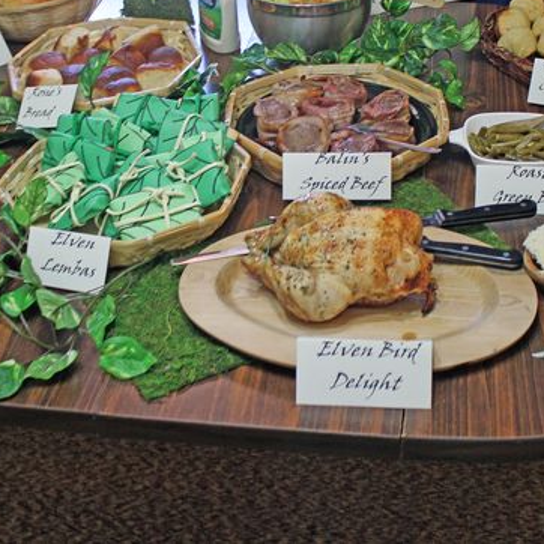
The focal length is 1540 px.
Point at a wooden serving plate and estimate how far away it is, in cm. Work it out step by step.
Location: (450, 326)
Edges: (182, 305), (534, 314)
Apparent span = √((534 − 182)² + (314 − 305)²) = 352 px
Actual span ≈ 38.3 cm
Depth = focal length × actual span ÷ apparent span = 1540 × 38.3 ÷ 352 = 167.6 cm
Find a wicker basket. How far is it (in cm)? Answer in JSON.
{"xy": [158, 239], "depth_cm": 175.3}
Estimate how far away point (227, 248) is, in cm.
176.6
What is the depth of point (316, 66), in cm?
209.6
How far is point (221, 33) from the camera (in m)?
2.249
